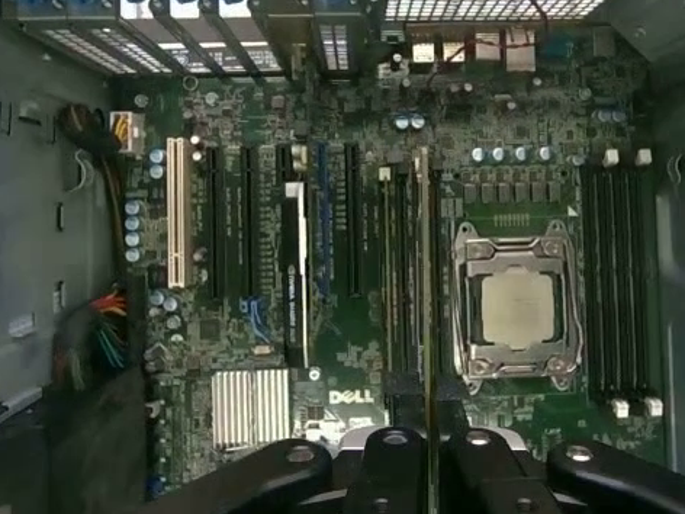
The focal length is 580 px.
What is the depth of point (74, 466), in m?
0.238
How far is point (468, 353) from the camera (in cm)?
34.0
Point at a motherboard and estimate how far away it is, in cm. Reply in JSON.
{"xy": [298, 235], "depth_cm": 27.4}
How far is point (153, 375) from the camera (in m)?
0.334
